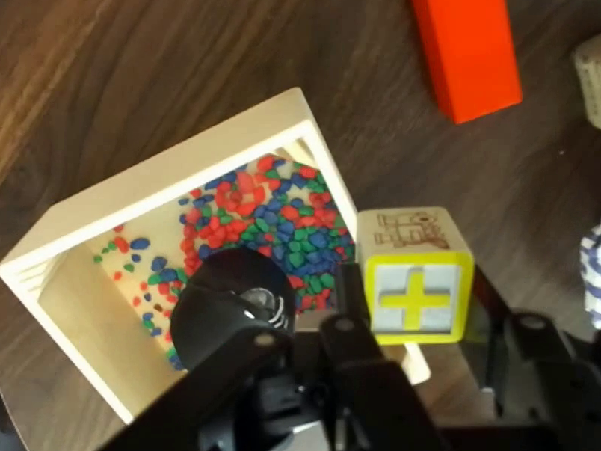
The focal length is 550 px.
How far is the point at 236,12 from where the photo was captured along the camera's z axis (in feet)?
0.764

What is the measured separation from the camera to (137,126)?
0.817ft

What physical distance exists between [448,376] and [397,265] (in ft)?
0.656

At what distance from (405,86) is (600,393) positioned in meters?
0.181

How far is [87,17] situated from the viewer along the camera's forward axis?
0.753 feet

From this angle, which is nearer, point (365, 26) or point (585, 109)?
point (365, 26)

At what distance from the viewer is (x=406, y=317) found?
0.159 m

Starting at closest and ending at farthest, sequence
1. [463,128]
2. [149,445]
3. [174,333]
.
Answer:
[149,445] < [174,333] < [463,128]

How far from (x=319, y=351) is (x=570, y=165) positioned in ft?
0.674

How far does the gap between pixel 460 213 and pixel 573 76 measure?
0.268 feet

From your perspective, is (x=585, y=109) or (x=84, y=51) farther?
(x=585, y=109)

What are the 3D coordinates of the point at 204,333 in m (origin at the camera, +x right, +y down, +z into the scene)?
(-0.040, 0.045, 0.229)

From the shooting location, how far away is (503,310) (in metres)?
0.137

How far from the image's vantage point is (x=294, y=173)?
0.259 m

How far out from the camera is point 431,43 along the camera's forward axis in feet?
0.736

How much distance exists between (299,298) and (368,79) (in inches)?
4.43

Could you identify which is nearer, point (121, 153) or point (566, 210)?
point (121, 153)

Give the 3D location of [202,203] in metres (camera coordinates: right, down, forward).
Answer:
(-0.046, -0.011, 0.260)

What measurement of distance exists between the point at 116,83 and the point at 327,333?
0.553 feet

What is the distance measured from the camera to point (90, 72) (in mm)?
239

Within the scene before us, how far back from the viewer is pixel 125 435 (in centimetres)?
9.2

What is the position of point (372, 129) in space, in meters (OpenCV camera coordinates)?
(0.034, -0.045, 0.257)

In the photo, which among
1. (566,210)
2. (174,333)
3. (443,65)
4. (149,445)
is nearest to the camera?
(149,445)
